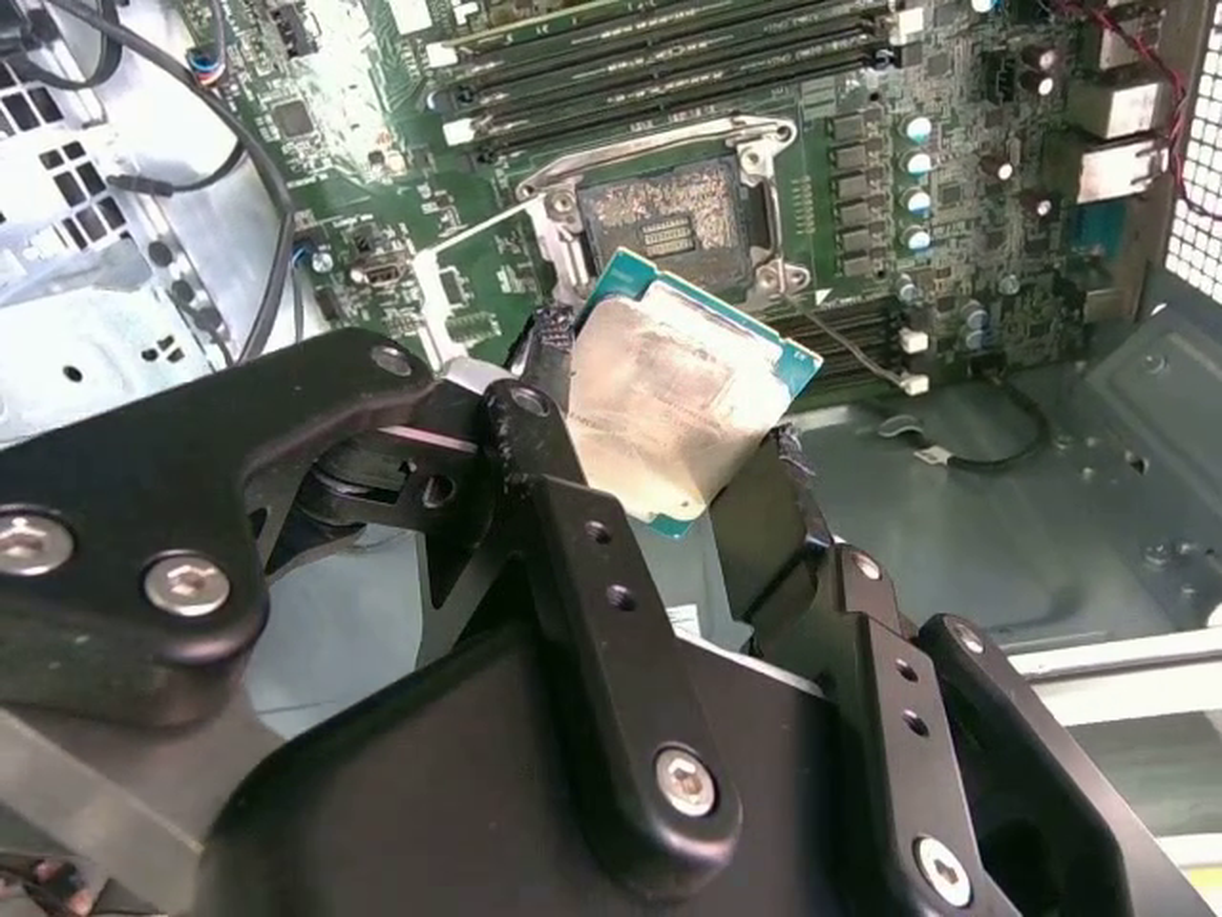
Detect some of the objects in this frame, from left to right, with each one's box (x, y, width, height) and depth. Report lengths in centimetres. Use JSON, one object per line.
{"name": "black cable", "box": [10, 0, 112, 92], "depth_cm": 24.6}
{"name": "black cable", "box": [107, 141, 139, 56], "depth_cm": 28.3}
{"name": "green motherboard", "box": [220, 0, 905, 399], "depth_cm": 27.5}
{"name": "black cable", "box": [901, 376, 153, 100], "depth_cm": 29.8}
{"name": "red wire", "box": [1054, 0, 168, 222], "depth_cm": 22.9}

